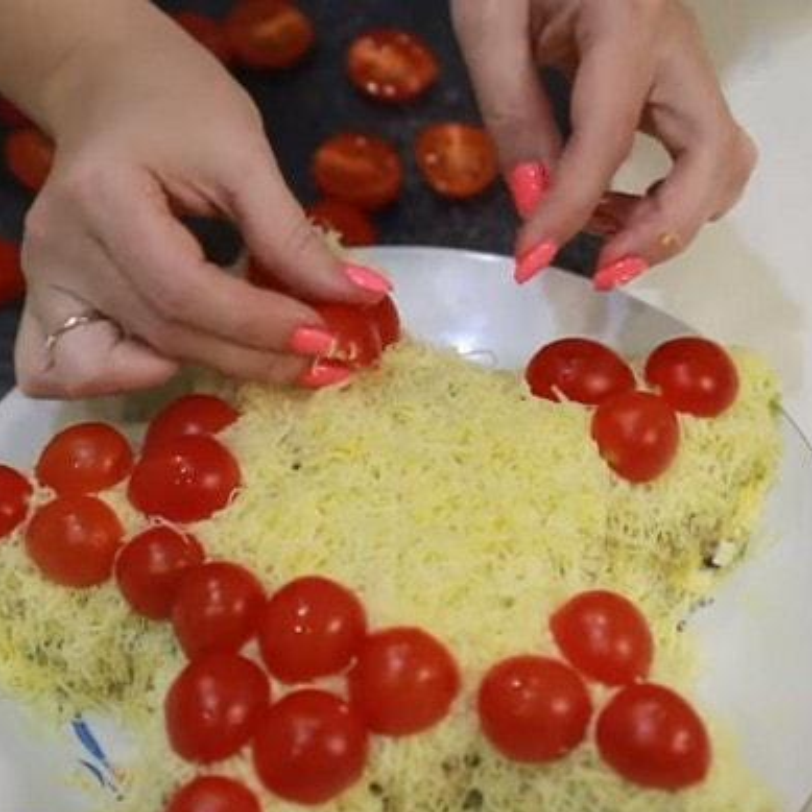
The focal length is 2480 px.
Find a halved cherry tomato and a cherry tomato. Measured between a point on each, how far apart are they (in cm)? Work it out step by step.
Halved cherry tomato: pixel (309, 748), depth ≈ 58.2 cm
Cherry tomato: pixel (654, 737), depth ≈ 58.5 cm
Offset across the image ≈ 8.1 cm
Depth offset = 58.5 - 58.2 = 0.3 cm
Total distance = sqrt(offset across the image^2 + depth offset^2) = sqrt(8.1^2 + 0.3^2) = 8.1 cm
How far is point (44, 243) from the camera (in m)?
0.63
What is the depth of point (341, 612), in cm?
60.1
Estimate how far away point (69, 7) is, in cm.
64.4
